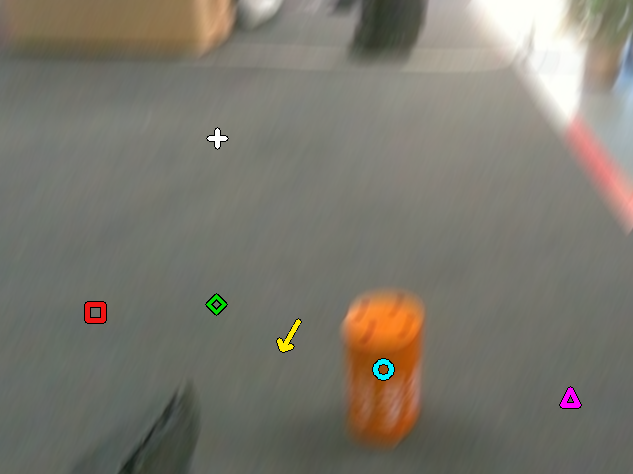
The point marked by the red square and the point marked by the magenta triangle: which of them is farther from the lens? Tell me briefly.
Farther: the point marked by the red square

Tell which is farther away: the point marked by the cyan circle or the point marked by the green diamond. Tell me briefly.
The point marked by the green diamond is further.

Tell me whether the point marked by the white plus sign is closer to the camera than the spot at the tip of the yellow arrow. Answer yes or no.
No

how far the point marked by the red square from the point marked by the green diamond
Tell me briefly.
It comes to 9.7 cm.

